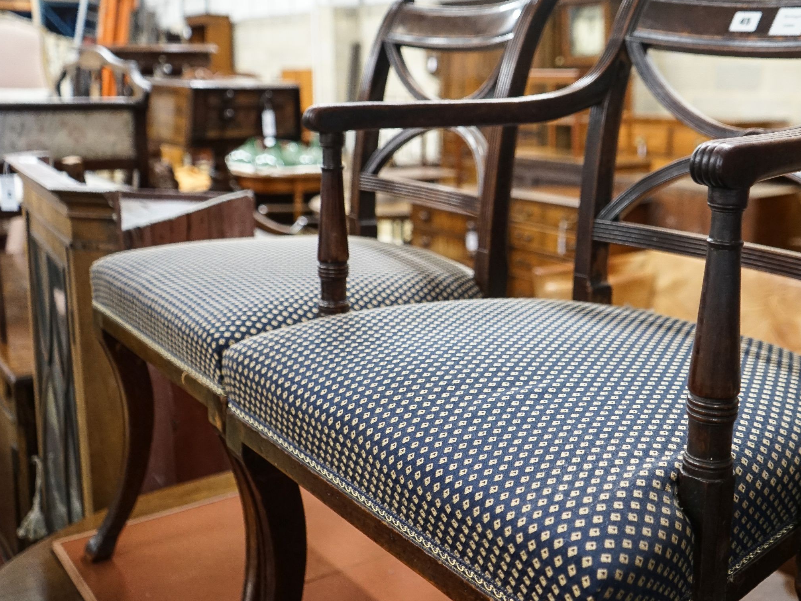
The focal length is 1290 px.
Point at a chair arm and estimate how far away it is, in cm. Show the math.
Pixel: (459, 109)
Endpoints: (304, 125), (605, 94)
Span in pixels = √((605 − 304)² + (125 − 94)²) = 303 px
True span ≈ 31.4 cm
Distance from the camera = focal length × true span / span in pixels = 1290 × 31.4 / 303 = 133.7 cm
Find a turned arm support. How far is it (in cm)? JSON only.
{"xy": [726, 316], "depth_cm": 93.6}
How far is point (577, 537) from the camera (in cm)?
89.1
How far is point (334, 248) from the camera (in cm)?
129.9
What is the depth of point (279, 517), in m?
1.275
